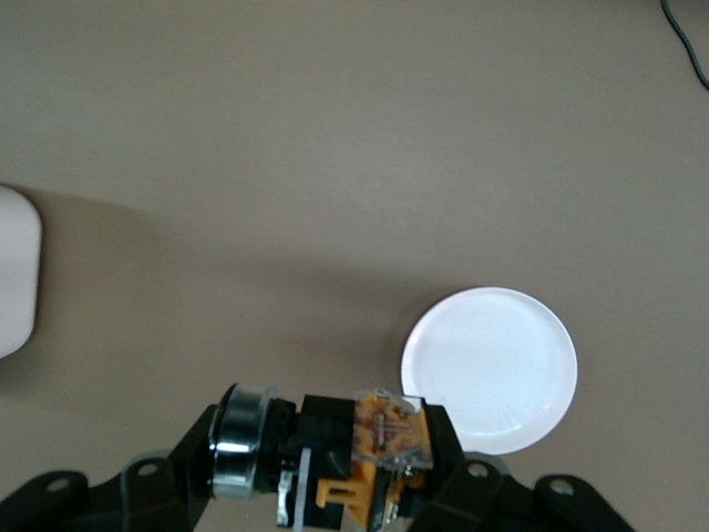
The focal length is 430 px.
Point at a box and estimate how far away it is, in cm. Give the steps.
Pixel: (17, 272)
Endpoints: (21, 194), (21, 347)
Span in pixels = 347 - 194 = 153 px
Actual span ~ 17.5 cm
Distance = focal length * actual span / span in pixels = 430 * 17.5 / 153 = 49.2 cm
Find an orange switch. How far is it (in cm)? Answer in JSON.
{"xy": [371, 449], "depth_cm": 12.1}
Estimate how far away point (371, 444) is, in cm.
12.3
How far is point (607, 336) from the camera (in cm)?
46.3
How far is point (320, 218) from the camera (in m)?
0.47
